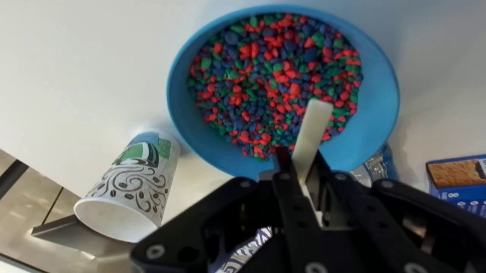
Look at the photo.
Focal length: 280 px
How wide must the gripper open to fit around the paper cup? 7.4 cm
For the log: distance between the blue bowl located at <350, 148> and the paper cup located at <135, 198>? 20.7 cm
